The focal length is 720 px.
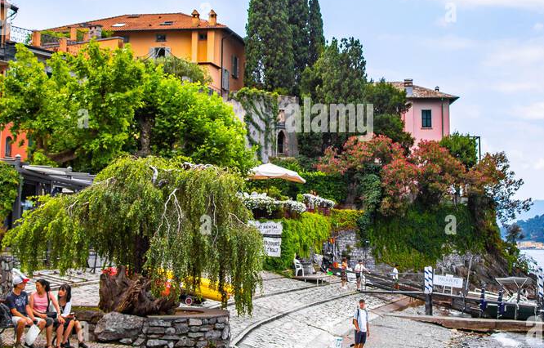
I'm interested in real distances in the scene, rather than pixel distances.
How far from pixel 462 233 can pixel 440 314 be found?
1596 cm

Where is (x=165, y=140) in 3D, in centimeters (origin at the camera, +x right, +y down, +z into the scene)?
(-543, -171, 3765)

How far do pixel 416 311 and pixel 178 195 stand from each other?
945 inches

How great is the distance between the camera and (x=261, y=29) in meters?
60.1

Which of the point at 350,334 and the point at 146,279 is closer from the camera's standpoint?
the point at 146,279

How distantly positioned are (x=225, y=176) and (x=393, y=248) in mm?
34082

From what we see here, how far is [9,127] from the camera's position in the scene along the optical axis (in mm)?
49284

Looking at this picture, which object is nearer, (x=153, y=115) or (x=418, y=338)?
(x=418, y=338)

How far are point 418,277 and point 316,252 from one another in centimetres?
916

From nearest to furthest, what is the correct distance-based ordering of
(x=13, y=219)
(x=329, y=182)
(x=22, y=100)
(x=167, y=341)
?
(x=167, y=341)
(x=13, y=219)
(x=22, y=100)
(x=329, y=182)

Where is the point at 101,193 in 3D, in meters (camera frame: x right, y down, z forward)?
(-3.50, 0.39, 15.30)

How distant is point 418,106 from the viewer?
69.3 metres

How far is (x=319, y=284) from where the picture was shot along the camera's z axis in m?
35.4

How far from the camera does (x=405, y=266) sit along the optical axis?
47845 millimetres

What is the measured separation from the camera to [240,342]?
1920 centimetres

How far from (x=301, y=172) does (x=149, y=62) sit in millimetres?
14860

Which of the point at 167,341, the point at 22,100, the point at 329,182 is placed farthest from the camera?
the point at 329,182

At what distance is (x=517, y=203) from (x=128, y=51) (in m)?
31.3

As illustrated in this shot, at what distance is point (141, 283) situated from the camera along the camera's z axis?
49.8 feet

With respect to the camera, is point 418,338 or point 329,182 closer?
point 418,338

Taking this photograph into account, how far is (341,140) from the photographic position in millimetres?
54270

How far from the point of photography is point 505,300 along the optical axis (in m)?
37.7

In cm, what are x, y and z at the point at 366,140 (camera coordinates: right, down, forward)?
(700, -245, 5316)
